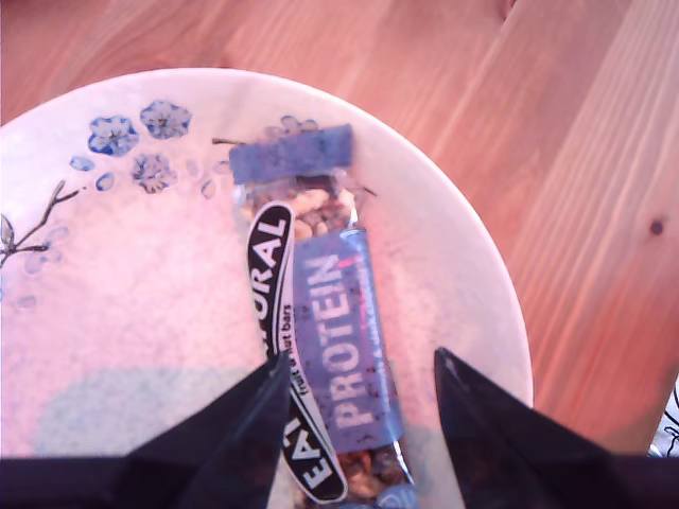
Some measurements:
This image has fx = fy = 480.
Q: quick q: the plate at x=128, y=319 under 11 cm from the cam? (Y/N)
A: N
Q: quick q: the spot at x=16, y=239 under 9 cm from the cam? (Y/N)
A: N
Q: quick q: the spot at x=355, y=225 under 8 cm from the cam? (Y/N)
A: N
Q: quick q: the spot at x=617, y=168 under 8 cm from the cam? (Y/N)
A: N
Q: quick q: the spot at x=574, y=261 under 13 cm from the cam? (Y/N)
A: N
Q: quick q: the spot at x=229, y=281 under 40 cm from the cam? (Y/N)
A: Y
